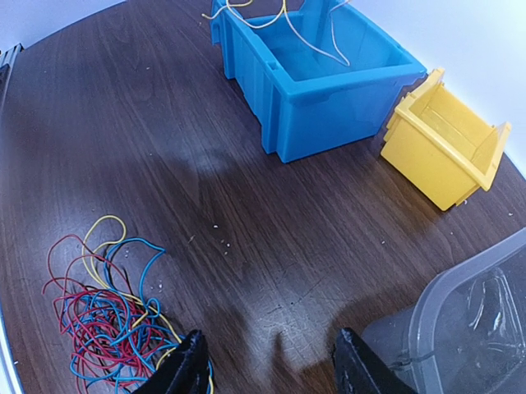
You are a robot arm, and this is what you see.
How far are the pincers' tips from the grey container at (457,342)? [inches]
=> I estimate 9.2 inches.
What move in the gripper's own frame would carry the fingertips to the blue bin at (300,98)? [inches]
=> 0.9 inches to the right, 2.9 inches up and 5.6 inches forward in the hand's frame.
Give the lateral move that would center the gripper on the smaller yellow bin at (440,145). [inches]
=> Should be 6.2 inches to the right.
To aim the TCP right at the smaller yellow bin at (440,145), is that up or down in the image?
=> Up, as the camera sees it.
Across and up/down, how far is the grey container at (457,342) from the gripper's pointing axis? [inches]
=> To center the grey container at (457,342) on the tool axis, the gripper moves 7.3 inches to the right and 5.0 inches down.
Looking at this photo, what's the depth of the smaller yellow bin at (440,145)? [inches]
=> Its depth is about 8.7 inches.
